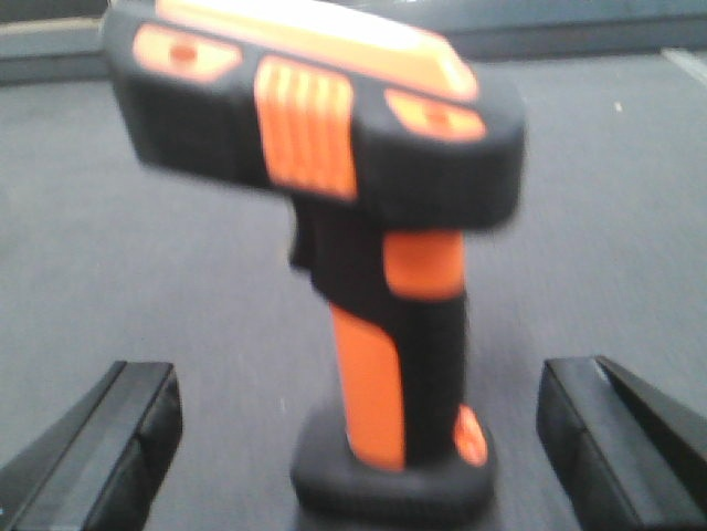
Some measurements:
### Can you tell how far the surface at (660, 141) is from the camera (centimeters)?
47.7 centimeters

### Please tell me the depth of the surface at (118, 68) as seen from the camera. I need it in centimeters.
12.0 centimeters

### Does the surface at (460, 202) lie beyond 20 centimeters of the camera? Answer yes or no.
No

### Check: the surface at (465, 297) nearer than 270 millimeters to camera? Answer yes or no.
Yes

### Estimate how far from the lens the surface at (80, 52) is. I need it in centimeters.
80.8 centimeters

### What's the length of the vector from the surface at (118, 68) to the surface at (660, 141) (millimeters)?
479 millimeters

